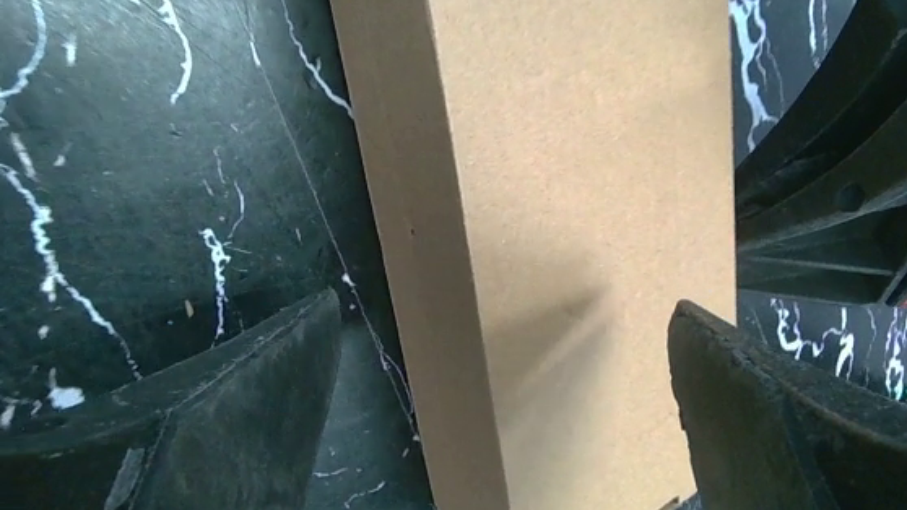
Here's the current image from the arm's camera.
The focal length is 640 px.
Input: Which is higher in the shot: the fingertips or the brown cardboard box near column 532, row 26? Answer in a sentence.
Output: In the shot, the brown cardboard box near column 532, row 26 appears higher than the fingertips.
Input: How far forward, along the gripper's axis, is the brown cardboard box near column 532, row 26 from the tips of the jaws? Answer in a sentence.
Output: Moving straight along its axis, the tool tip reaches the level of the brown cardboard box near column 532, row 26 after 3.9 cm.
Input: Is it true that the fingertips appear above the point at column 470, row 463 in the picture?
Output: Yes.
